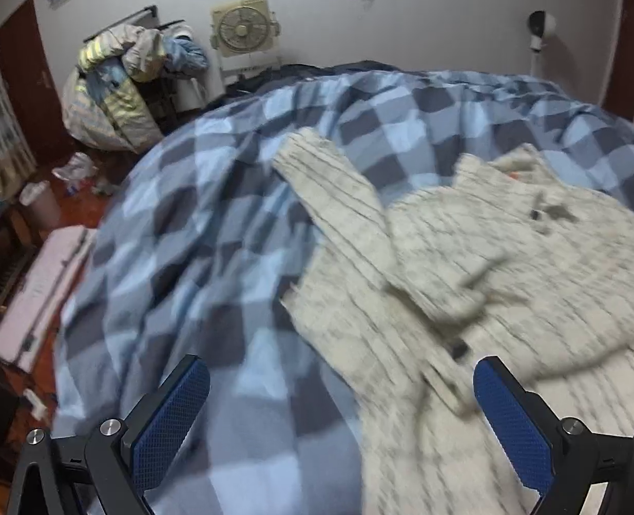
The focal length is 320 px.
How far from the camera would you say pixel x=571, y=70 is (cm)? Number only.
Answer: 175
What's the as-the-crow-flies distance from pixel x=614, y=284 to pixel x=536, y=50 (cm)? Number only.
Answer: 258
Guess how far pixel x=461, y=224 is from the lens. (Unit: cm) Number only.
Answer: 31
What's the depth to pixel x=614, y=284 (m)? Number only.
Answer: 0.20
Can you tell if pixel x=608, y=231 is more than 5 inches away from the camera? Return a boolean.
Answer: True
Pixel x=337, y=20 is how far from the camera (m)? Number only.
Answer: 1.77
